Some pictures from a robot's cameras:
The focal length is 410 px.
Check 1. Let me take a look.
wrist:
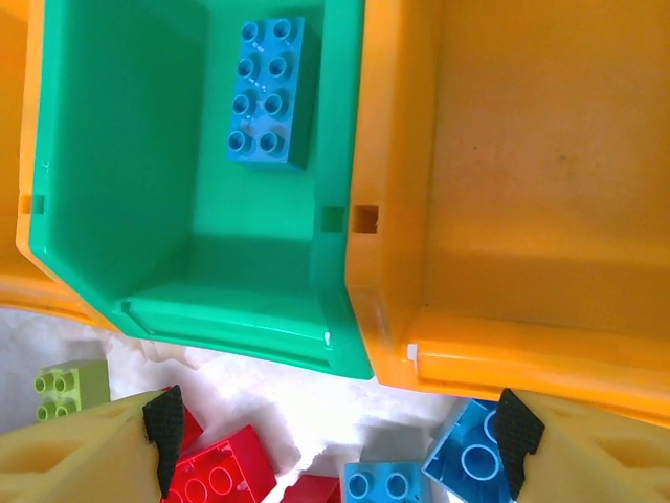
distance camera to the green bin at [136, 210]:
18.2 cm.
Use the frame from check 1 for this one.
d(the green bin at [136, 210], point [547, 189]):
17.2 cm.
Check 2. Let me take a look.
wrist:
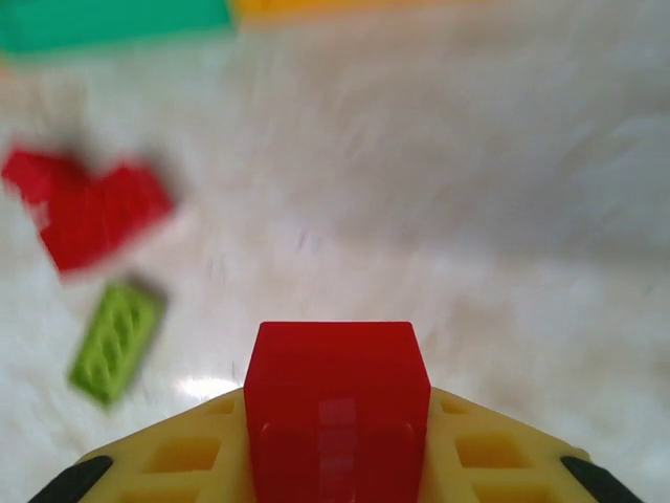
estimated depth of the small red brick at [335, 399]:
6.9 cm.
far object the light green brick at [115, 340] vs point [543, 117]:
The light green brick at [115, 340].
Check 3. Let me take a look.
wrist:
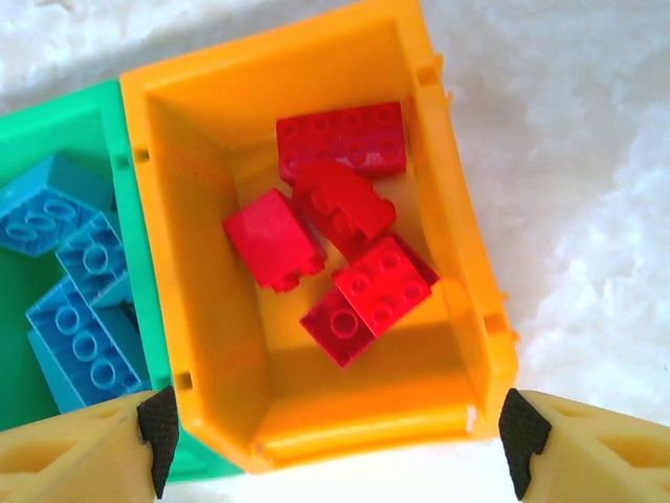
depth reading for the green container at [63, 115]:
16.7 cm.
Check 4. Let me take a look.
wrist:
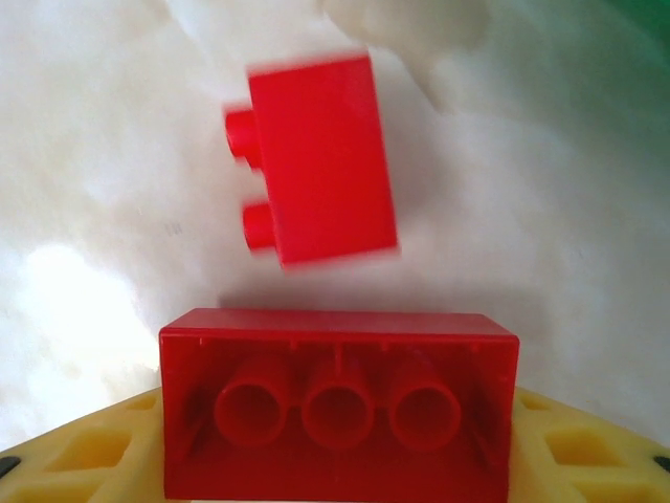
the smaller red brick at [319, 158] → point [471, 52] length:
5.4 cm.
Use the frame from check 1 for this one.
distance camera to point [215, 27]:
21.2 cm.
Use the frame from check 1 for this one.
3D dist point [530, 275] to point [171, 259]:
16.3 cm.
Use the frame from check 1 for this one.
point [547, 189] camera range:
15.9 cm.
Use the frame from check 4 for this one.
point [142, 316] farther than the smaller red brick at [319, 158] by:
3.2 cm.
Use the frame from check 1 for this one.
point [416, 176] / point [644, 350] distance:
9.3 cm.
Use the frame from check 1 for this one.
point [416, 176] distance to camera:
13.7 cm.
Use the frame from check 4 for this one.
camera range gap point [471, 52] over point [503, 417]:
2.0 cm.
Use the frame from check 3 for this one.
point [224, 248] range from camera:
19.8 cm.
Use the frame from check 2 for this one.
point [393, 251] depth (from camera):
19.5 cm.
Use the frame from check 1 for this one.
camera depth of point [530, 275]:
16.1 cm.
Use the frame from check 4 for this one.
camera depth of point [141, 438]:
6.8 cm.
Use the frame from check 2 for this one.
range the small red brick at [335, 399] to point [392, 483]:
2.0 cm.
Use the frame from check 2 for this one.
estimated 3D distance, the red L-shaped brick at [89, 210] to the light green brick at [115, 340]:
6.9 cm.
